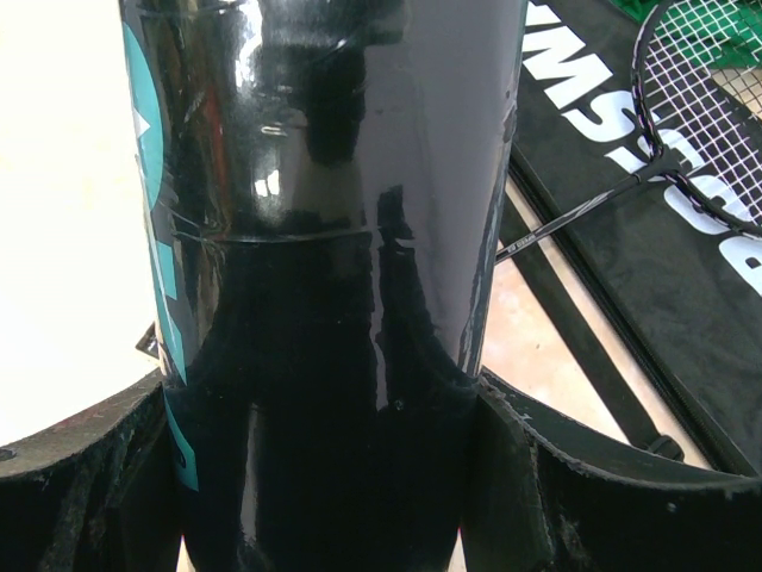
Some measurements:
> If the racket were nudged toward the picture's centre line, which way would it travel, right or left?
left
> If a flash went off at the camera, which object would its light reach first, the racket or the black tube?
the black tube
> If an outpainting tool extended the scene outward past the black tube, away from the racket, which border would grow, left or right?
left
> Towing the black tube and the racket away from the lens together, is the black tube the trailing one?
yes
